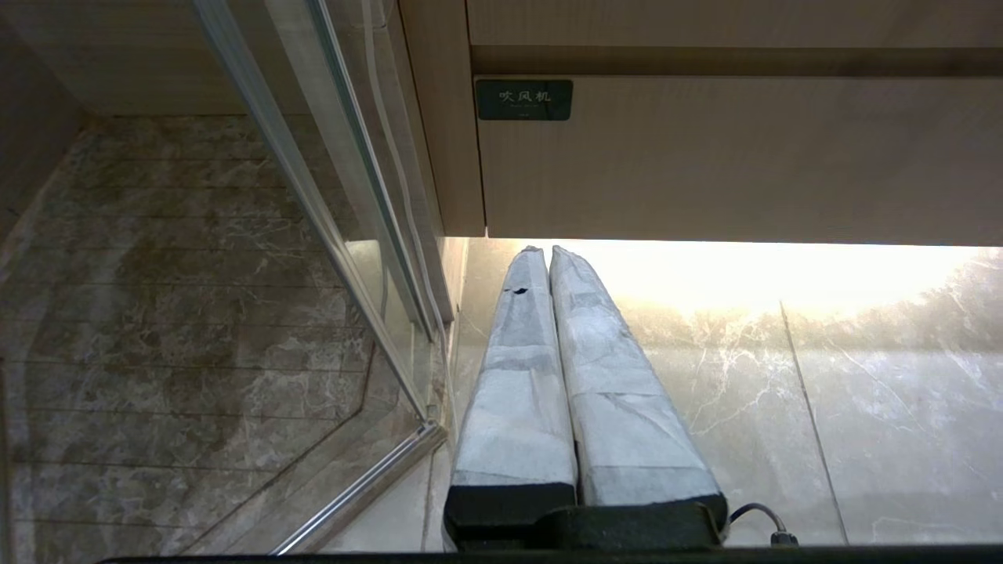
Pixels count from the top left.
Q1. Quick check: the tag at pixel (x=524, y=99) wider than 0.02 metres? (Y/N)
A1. Y

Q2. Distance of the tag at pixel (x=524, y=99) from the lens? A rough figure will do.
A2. Estimated at 51 centimetres.

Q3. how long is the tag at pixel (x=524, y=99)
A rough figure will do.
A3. Around 10 centimetres, longest side.

